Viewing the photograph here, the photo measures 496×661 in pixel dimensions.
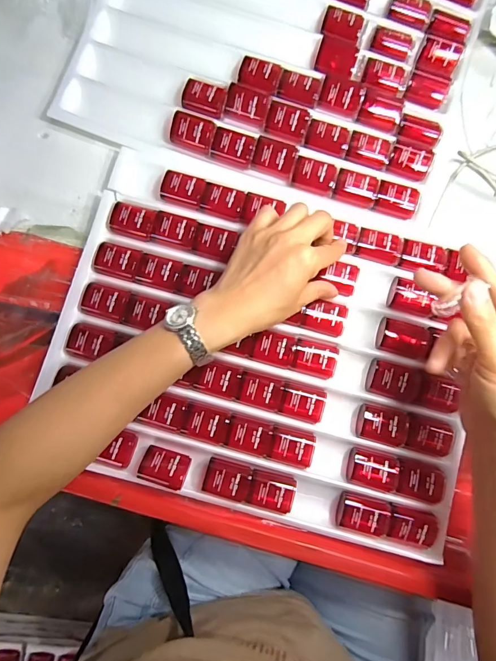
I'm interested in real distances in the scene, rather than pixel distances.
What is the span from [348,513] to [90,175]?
411mm

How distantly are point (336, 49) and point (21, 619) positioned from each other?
36.01 inches

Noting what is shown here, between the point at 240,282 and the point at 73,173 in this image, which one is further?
the point at 73,173

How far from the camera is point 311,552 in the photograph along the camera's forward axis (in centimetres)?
35.2

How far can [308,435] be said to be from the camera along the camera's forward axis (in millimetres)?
336

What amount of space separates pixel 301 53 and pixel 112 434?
1.407 ft

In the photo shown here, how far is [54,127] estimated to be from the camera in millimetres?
392

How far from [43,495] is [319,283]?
0.27m

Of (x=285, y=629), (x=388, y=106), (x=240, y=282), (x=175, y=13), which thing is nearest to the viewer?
(x=240, y=282)

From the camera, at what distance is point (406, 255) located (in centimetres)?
35.1

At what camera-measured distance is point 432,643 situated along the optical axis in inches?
21.10

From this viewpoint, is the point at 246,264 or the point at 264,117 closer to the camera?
the point at 246,264

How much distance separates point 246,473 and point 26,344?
0.24 metres

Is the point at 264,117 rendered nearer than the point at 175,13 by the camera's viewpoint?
Yes

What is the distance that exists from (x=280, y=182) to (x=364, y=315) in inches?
6.14

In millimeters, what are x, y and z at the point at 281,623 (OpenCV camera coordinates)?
(31, 272, 342)

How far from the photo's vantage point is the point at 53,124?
394 millimetres

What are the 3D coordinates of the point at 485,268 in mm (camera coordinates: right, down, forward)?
(163, -43, 250)

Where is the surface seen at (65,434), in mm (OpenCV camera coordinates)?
(-118, 67, 243)

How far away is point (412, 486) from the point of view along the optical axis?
32.5 cm

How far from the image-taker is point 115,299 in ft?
1.14

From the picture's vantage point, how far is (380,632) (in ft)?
1.26

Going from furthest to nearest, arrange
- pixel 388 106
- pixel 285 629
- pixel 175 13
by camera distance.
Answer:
pixel 175 13 → pixel 388 106 → pixel 285 629
